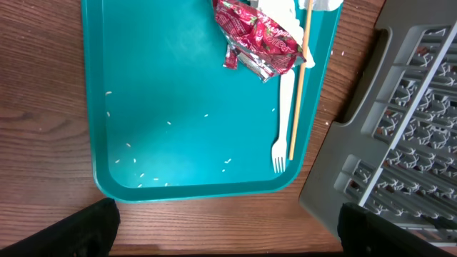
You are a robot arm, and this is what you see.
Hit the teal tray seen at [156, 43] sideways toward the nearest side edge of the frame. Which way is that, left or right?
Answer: Left
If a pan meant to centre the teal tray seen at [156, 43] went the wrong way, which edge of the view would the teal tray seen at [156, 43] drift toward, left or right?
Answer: Left
